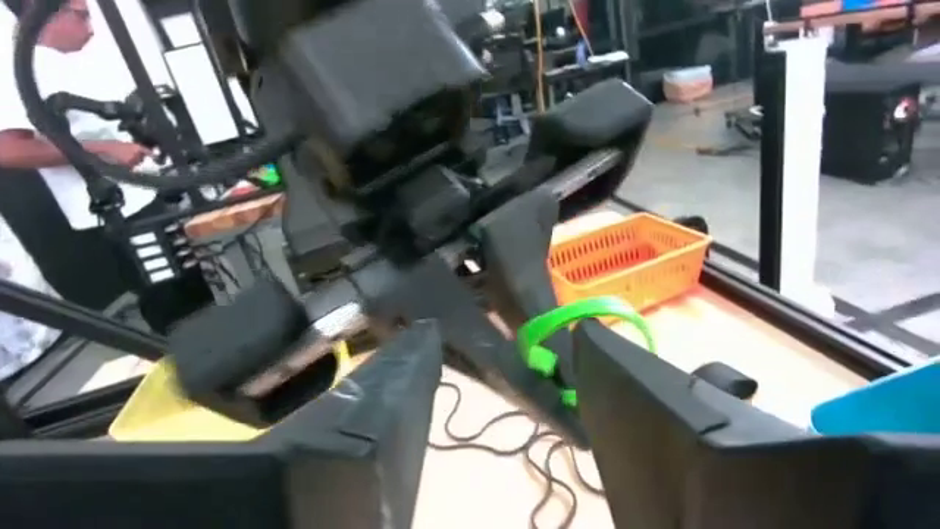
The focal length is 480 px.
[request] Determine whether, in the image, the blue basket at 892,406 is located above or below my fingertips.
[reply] In the image, the blue basket at 892,406 is below the fingertips.
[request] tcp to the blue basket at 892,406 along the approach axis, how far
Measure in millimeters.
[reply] Still 113 millimeters.
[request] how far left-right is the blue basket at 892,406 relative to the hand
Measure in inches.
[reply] For the blue basket at 892,406: 8.5 inches right.
